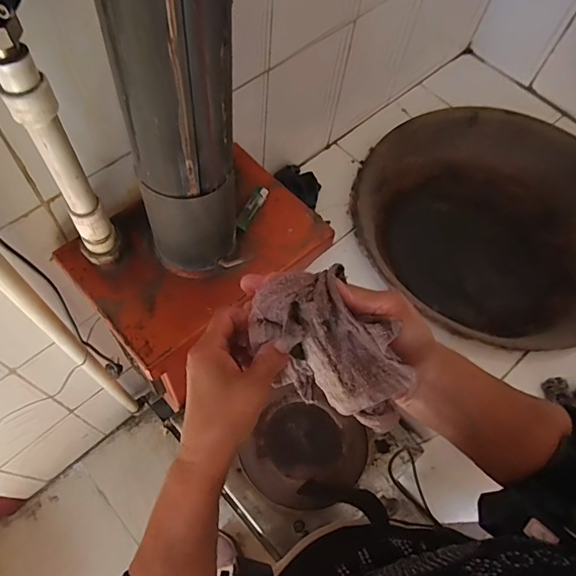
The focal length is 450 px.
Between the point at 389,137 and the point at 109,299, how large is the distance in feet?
2.485

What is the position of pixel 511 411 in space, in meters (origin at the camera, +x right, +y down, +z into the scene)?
(0.159, 0.090, 0.327)

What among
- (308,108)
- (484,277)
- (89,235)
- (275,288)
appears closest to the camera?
(275,288)

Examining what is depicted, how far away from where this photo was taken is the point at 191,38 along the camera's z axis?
0.352 metres

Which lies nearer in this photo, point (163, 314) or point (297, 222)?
point (163, 314)

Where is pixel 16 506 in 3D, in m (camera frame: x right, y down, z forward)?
(-0.759, 0.611, 1.139)

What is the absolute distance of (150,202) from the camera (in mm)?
527

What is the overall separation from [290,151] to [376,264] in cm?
31.5

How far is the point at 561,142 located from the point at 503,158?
115 mm

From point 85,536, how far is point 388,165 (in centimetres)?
130.0

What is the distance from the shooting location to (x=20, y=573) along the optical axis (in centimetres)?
113.4

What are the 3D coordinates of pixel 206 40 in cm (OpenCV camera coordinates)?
(-6.4, -18.7, 35.9)

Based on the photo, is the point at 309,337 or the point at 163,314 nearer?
the point at 309,337

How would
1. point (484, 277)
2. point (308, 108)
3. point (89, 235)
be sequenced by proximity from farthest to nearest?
1. point (484, 277)
2. point (308, 108)
3. point (89, 235)

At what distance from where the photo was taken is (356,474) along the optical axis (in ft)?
2.772

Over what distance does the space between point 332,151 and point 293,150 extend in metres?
0.108

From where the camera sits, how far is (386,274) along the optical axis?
0.877 meters

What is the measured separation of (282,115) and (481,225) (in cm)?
54.1

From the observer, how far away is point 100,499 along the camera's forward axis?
123.0cm

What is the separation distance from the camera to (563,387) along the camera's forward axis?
2.599 ft

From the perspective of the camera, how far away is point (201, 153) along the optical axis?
45.1 centimetres

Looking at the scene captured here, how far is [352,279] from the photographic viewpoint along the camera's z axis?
873 millimetres
